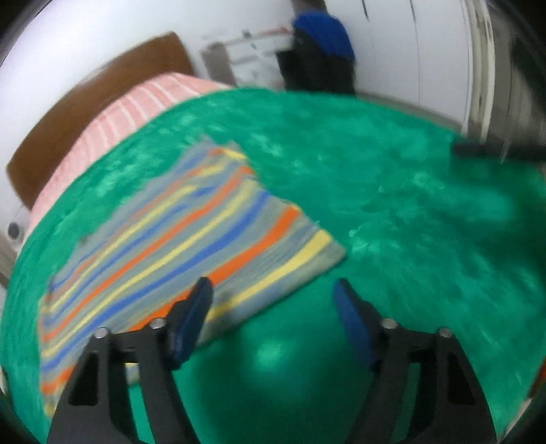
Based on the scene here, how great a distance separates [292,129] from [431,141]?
0.18 meters

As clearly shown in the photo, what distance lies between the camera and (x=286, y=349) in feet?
0.32

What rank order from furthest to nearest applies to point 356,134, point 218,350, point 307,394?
point 356,134 → point 218,350 → point 307,394

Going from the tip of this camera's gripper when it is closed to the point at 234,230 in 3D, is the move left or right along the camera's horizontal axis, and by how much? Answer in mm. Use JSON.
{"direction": "left", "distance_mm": 28}

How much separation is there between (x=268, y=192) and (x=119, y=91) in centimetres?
157.9

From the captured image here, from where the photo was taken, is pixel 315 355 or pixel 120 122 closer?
pixel 315 355

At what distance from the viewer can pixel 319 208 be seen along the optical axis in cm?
16.1

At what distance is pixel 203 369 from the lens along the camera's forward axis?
0.319 feet

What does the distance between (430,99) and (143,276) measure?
6.285 ft

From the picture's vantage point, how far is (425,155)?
0.548 feet

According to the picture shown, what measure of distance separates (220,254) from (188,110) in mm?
592

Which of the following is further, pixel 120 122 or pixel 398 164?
pixel 120 122

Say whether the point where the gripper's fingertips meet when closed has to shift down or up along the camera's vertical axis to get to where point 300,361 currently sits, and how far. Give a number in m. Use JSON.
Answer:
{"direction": "down", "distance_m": 0.036}

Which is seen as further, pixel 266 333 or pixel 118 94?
pixel 118 94

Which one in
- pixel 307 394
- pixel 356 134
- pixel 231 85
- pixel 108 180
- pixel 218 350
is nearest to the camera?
pixel 307 394

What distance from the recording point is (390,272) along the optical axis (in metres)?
0.11

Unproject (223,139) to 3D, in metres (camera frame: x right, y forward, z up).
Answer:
(-0.072, 0.298, 0.131)

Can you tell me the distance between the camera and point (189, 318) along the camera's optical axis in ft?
0.25

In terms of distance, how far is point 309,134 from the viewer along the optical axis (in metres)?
0.24

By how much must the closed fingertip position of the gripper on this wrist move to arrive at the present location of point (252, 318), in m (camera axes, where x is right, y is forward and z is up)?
(-0.010, -0.016, -0.020)

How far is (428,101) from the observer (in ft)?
3.56

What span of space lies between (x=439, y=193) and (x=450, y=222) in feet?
0.10

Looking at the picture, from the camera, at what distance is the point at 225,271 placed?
0.452 feet

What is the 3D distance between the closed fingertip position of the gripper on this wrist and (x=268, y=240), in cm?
3.0

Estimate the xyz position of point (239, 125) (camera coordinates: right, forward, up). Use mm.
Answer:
(-52, 320, 166)

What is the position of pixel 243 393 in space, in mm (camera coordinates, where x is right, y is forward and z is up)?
(-14, 85, -89)

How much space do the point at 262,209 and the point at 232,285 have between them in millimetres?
67
